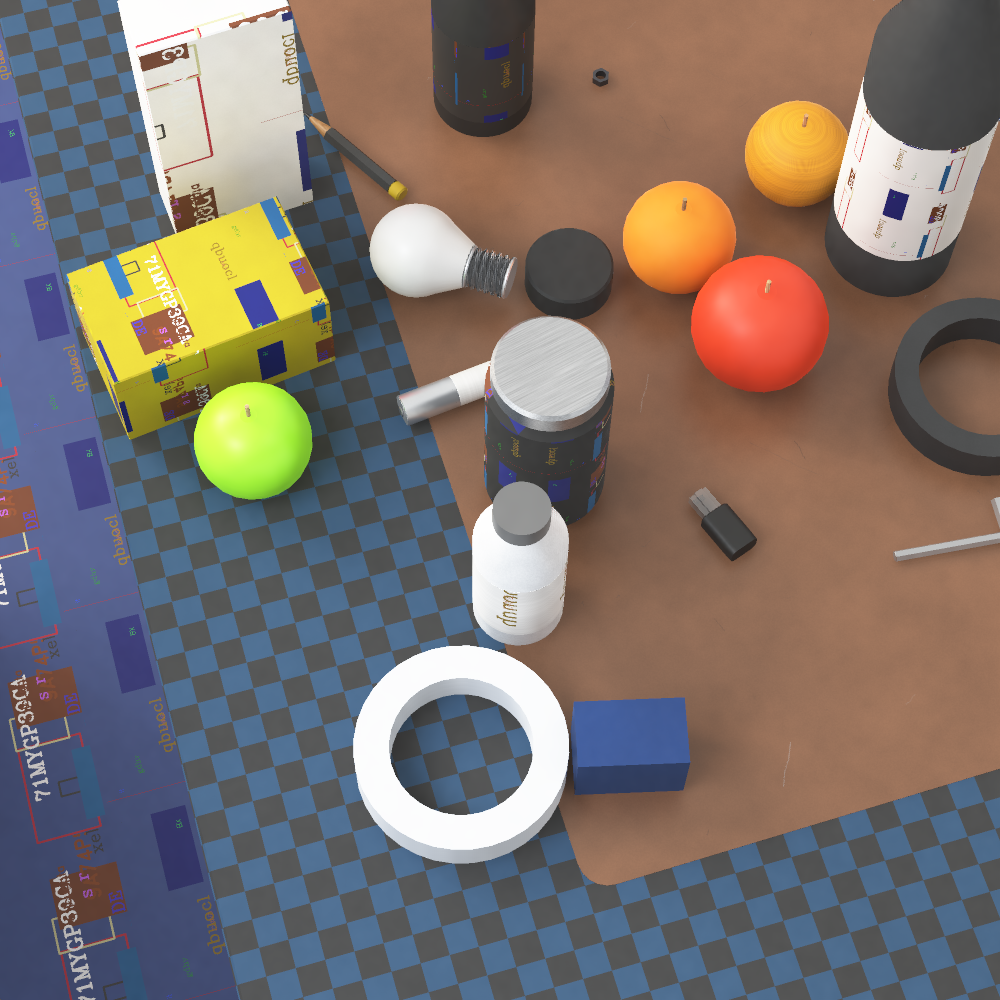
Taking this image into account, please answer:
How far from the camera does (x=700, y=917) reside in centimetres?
118.4

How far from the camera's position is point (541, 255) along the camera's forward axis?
1.334 m

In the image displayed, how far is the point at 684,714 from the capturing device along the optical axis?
1.185 metres

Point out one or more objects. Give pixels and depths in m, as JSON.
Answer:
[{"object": "jar", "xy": [549, 413], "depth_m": 1.164}, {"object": "block", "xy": [629, 746], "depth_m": 1.177}]

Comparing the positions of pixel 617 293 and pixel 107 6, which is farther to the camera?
pixel 107 6

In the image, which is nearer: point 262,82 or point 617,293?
point 262,82

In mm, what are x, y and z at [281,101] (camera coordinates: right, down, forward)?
(-122, -222, 1276)

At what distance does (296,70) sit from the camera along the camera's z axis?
1.256 meters

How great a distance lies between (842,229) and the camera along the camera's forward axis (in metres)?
1.322

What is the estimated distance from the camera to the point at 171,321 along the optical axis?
1.260m

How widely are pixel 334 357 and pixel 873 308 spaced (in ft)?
1.042

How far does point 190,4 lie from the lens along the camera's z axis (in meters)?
1.211

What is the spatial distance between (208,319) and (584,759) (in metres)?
0.322

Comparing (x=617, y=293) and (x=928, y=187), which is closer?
(x=928, y=187)

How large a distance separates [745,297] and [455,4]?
0.775 ft

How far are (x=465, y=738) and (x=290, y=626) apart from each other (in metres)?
0.116

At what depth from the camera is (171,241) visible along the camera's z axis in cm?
128.3

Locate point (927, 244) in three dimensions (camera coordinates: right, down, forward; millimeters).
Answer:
(243, -145, 1300)
